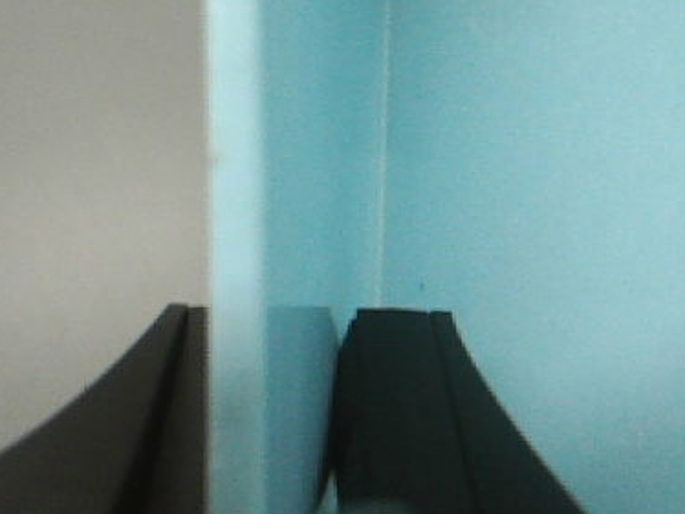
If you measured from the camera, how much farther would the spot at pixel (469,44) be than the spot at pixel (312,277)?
Just about 3.1 inches.

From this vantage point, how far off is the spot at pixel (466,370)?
It's about 4.0 inches away.

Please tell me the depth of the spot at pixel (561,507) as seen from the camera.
Depth: 3.1 inches.

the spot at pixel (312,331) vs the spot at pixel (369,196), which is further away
The spot at pixel (369,196).

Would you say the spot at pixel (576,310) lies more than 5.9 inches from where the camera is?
yes

